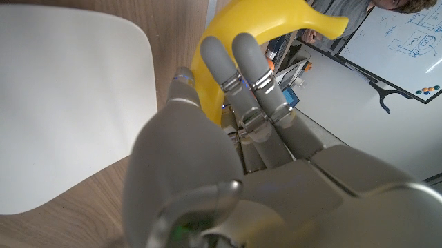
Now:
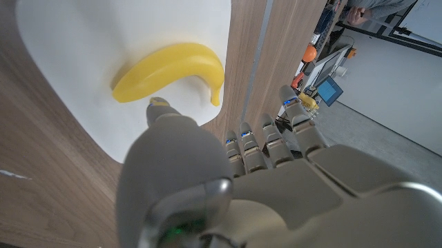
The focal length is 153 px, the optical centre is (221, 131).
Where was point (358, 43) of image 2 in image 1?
[313, 58]
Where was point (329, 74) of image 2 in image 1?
[289, 84]
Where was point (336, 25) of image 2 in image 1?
[296, 40]
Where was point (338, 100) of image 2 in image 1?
[296, 107]
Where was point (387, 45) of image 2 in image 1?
[334, 63]
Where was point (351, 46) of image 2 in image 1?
[307, 60]
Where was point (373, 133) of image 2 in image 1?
[322, 138]
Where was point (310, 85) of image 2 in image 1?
hidden
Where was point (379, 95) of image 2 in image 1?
[327, 105]
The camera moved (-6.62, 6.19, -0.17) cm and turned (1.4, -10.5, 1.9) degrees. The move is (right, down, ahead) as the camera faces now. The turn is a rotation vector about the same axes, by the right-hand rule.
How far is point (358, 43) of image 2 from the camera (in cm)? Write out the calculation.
In image 1: (313, 58)
Lens distortion: small, but non-square pixels can throw off triangulation
Depth by eye ≈ 172.3 cm
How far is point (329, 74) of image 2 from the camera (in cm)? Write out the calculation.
In image 1: (289, 84)
Lens distortion: small, but non-square pixels can throw off triangulation
Depth by eye ≈ 175.7 cm
